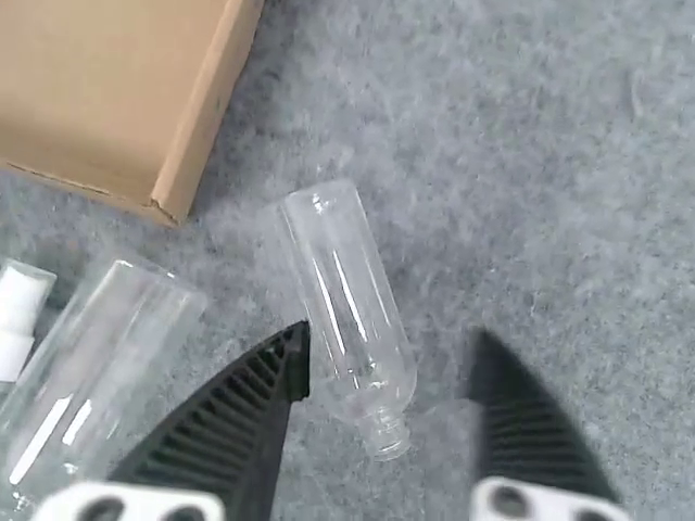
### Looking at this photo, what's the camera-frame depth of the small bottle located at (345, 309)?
approx. 23.0cm

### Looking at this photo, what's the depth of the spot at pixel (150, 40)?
approx. 21.8cm

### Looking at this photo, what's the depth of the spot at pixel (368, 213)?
approx. 23.6cm

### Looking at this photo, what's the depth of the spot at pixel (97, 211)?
approx. 21.0cm

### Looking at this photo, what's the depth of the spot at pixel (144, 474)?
approx. 8.1cm

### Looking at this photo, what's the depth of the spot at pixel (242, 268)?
approx. 22.1cm

